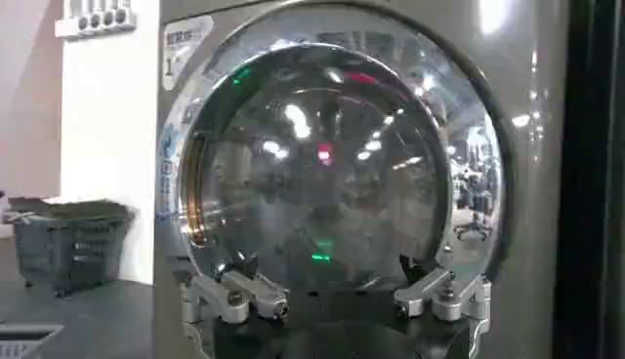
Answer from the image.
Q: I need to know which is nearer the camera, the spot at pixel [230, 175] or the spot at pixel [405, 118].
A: The spot at pixel [405, 118] is the nearer one.
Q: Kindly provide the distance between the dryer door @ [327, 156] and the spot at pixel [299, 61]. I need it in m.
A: ~0.151 m
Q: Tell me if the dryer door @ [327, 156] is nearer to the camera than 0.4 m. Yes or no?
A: no
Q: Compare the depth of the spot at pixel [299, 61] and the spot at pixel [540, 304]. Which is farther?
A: The more distant is the spot at pixel [299, 61].
